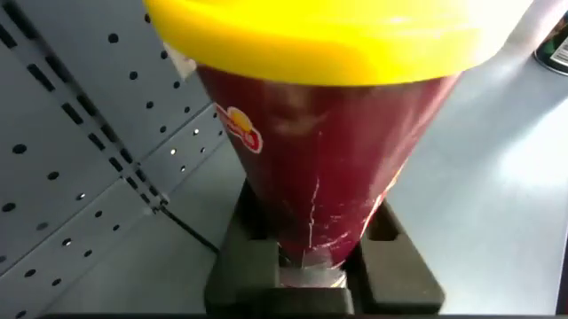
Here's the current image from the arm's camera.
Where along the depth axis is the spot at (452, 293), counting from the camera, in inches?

8.1 inches

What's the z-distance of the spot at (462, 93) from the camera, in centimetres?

32.4 centimetres

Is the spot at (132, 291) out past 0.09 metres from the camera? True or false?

true

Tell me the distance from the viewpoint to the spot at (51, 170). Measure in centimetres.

17.8 centimetres

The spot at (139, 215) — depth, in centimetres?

25.0 centimetres

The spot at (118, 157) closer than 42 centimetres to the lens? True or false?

true

